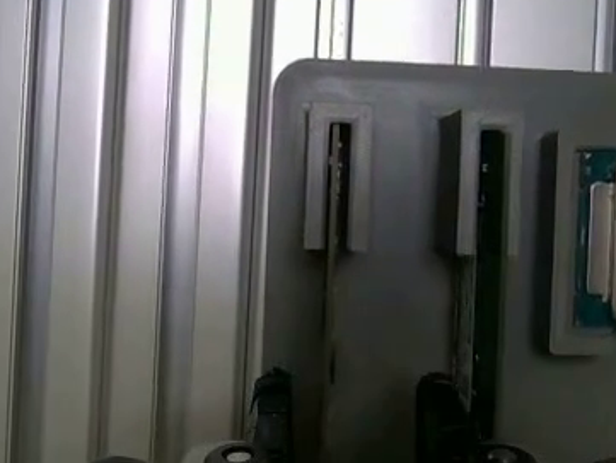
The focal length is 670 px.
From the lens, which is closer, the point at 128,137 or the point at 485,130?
the point at 485,130

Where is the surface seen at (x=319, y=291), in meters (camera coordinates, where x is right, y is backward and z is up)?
(0.003, -0.181, -0.016)

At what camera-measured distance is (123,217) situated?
189 mm

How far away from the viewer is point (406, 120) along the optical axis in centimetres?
18.0

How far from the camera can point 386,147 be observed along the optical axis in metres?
0.18

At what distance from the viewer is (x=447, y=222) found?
0.17 m

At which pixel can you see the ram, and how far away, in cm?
[331,289], 15.9 cm

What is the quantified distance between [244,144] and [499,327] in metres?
0.08

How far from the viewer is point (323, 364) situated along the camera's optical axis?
17.7cm

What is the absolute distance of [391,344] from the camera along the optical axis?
18.2cm

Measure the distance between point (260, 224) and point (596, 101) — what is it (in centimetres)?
9.8

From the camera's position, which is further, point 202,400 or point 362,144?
point 202,400

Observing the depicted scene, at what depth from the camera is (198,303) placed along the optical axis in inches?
7.46

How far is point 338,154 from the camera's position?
0.523ft

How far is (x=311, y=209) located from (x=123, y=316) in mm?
68

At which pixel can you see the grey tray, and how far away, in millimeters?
(410, 298), 182 millimeters

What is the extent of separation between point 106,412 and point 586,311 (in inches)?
5.21

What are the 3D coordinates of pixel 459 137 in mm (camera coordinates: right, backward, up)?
(36, -161, 23)
